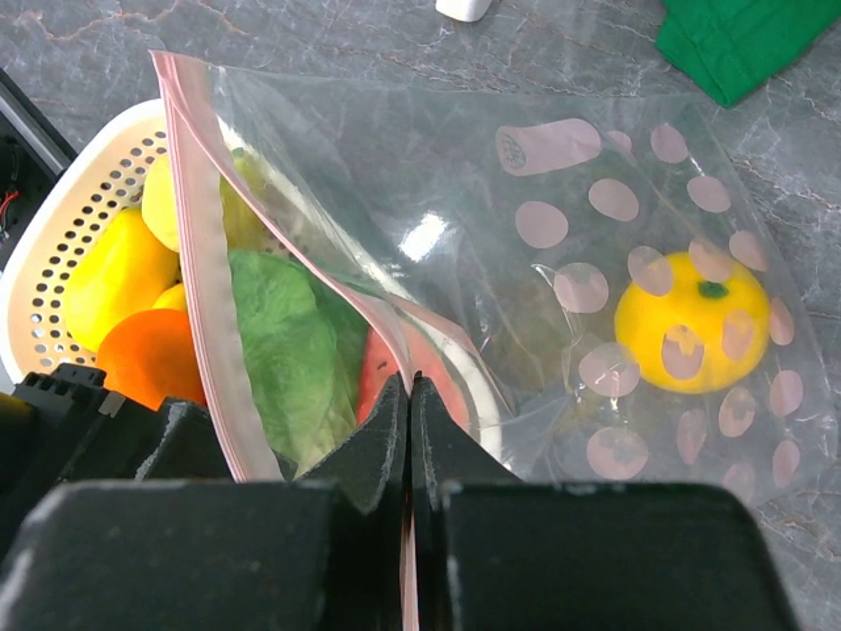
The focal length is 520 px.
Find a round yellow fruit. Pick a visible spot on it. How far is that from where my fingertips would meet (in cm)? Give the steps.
Where the fingertips would meet: pixel (411, 388), depth ~ 14.9 cm
Round yellow fruit: pixel (697, 338), depth ~ 29.7 cm
Forward = object depth - fingertip depth = 29.7 - 14.9 = 14.8 cm
Right of the fingertips ~ 16.4 cm
Down from the fingertips ~ -0.8 cm
Distance = sqrt(forward**2 + right**2 + down**2) = sqrt(14.8**2 + 16.4**2 + (-0.8)**2) = 22.1 cm
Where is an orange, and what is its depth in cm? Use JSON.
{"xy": [147, 355], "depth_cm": 32.5}
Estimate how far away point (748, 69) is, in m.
0.32
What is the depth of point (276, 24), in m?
0.42
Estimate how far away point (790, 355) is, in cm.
30.9
